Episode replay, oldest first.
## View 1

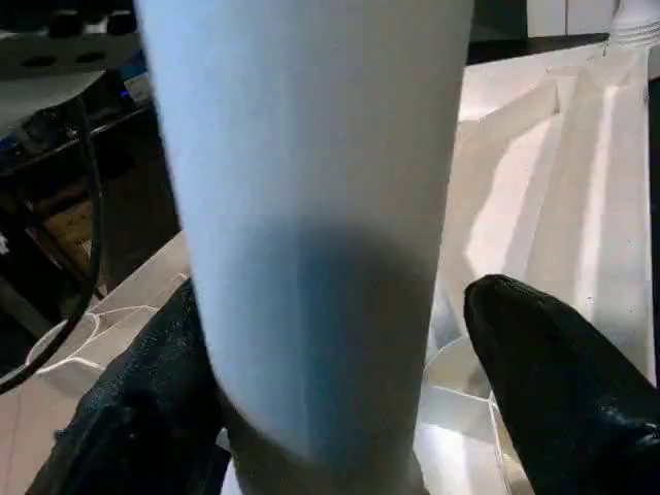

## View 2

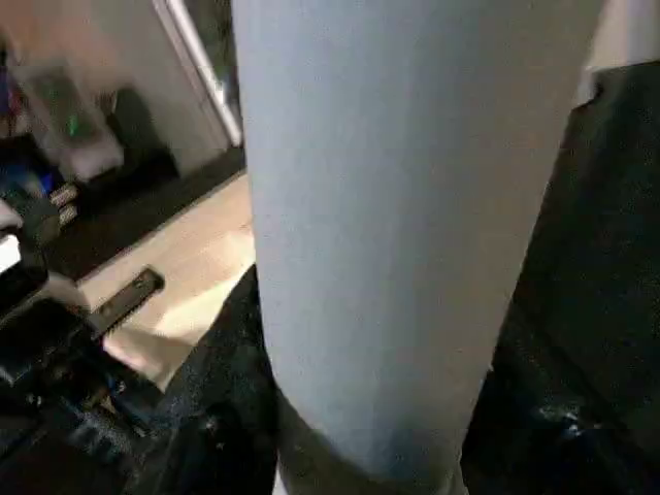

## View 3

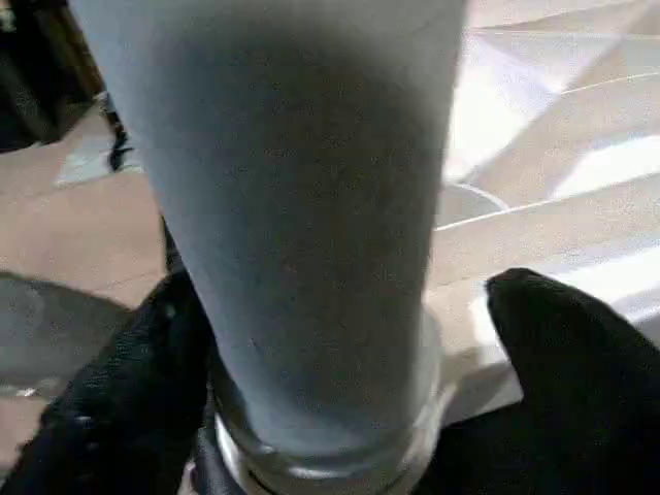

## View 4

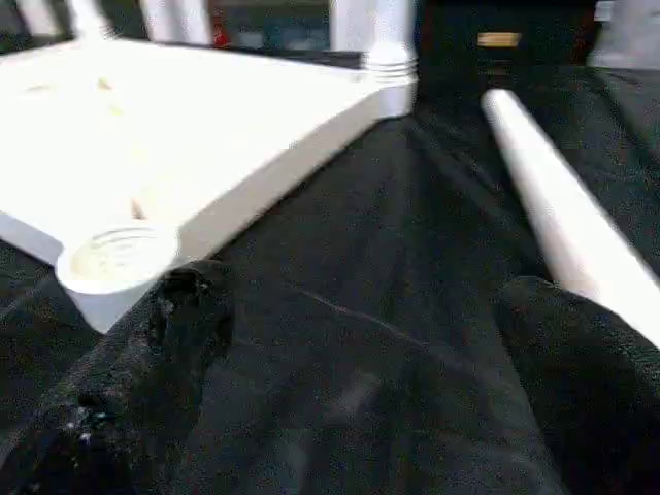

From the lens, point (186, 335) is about 7.8 cm away.
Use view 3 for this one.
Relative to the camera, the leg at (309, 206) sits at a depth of 5.7 cm.
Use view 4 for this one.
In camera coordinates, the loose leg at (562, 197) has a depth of 26.7 cm.
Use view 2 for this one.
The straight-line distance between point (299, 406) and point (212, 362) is 1.6 cm.
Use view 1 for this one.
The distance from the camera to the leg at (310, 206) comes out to 5.0 cm.
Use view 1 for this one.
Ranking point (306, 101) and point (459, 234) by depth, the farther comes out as point (459, 234).
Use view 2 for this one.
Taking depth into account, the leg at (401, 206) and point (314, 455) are 5.0 cm apart.
